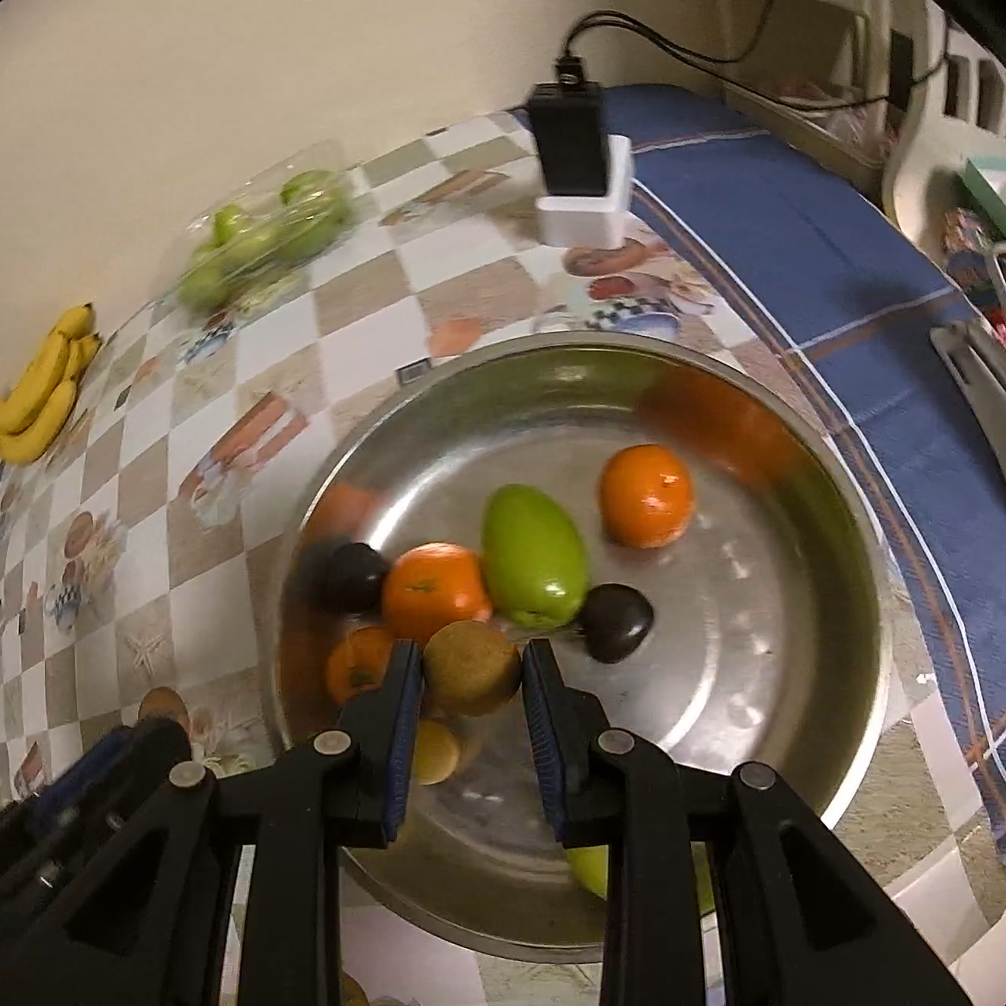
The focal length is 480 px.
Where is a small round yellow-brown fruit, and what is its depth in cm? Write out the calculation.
Pixel: (470, 658)
Opposite edges: (472, 621), (472, 715)
Span in pixels = 715 - 621 = 94 px
Real span ~ 2.5 cm
Distance from the camera = focal length * real span / span in pixels = 480 * 2.5 / 94 = 12.8 cm
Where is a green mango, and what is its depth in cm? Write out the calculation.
Pixel: (535, 560)
Opposite edges: (482, 557), (586, 557)
Span in pixels = 586 - 482 = 104 px
Real span ~ 3.5 cm
Distance from the camera = focal length * real span / span in pixels = 480 * 3.5 / 104 = 16.2 cm
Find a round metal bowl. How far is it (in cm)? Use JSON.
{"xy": [762, 658], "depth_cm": 14.7}
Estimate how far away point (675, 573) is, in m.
0.168
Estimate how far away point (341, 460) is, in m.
0.192
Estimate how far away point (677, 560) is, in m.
0.170
